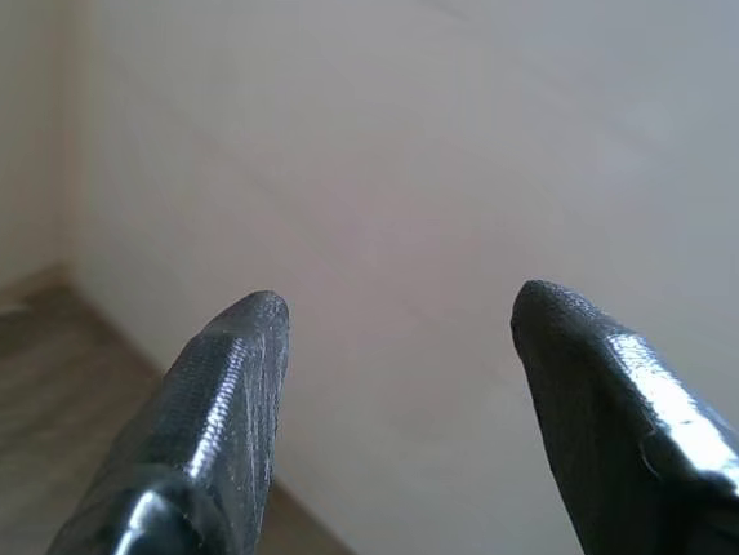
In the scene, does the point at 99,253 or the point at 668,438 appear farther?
the point at 99,253

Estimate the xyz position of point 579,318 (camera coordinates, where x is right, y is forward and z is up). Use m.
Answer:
(0.032, 0.081, -0.006)

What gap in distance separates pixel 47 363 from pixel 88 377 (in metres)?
0.067

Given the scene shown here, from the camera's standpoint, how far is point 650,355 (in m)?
0.069

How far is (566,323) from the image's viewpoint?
8.2 cm

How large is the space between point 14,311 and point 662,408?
3.220 feet

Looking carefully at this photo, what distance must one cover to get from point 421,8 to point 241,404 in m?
0.412

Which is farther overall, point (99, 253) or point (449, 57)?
point (99, 253)

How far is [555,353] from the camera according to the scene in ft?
0.271

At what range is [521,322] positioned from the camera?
0.099 meters

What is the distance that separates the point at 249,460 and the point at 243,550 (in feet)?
0.036

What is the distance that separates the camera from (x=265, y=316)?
0.280 ft

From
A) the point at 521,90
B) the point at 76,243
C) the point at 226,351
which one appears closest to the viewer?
the point at 226,351

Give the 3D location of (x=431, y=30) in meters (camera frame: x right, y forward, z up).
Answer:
(0.048, 0.410, 0.194)

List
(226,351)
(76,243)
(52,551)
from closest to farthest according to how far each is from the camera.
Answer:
(52,551)
(226,351)
(76,243)

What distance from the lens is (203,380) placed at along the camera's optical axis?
6.6 cm

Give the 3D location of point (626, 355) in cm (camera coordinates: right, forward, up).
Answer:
(3.3, 6.9, -1.0)

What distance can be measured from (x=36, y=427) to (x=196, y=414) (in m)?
0.903

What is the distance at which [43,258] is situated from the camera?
0.798 m

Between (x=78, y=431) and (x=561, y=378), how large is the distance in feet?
2.937

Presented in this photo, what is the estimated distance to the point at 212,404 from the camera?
2.46 inches

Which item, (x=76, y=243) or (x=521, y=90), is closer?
(x=521, y=90)

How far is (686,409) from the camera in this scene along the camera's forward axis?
0.062 meters
